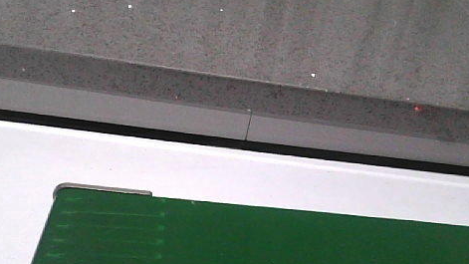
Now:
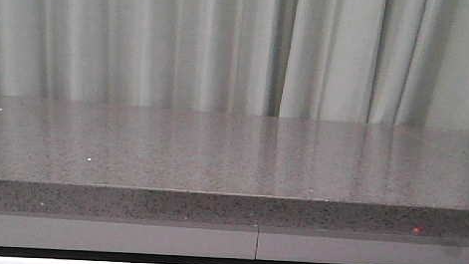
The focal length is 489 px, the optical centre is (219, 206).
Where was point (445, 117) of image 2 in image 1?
out of view
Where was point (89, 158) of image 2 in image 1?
[73, 10]
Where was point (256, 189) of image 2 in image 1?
[254, 70]
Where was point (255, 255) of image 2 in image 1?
[246, 136]
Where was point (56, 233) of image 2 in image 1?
[40, 100]
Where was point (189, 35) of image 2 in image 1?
out of view
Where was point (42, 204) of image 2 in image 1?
[23, 70]
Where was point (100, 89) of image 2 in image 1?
out of view
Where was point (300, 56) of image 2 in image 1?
out of view
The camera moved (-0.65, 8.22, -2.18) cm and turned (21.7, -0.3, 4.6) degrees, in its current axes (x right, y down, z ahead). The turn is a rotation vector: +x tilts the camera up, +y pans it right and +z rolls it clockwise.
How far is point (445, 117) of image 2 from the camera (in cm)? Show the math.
Same point in image 1: out of view, so can't triangulate
Depth ≈ 114.9 cm
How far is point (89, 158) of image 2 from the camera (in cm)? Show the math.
Same point in image 1: (73, 10)
Lens distortion: small
Without the rotation = (73, 10) rotated by (-21.7, 0.3, -4.6) degrees = (79, 216)
Shift in y = 216 - 158 = 58 px
Pixels from centre = 216 - 206 = 10 px
Depth = (focal length × move down - pixels from centre × move ahead) / shift = (489 × 8.22 - 10 × (-2.18)) / 58 = (4019.58 - (-21.8)) / 58 = 4041.38 / 58 = 69.7 cm
